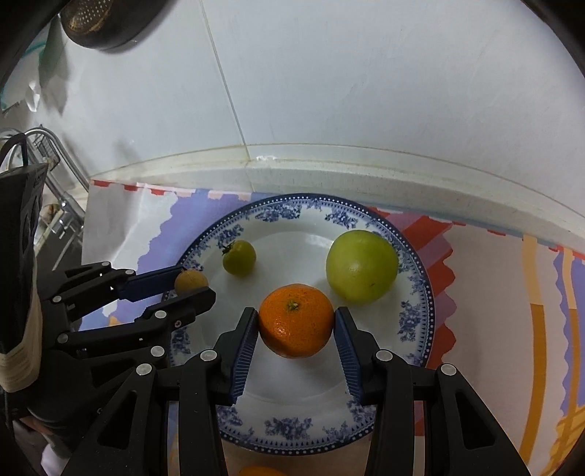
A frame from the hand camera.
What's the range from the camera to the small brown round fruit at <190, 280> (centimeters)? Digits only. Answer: 15.0
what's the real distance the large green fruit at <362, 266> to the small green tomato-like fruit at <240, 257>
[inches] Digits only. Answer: 3.7
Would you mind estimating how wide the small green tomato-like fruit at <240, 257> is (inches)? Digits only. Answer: 1.1
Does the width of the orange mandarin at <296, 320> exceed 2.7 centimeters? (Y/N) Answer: Y
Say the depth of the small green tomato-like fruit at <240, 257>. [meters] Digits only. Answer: 0.174
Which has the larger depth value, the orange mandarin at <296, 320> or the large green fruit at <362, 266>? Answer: large green fruit
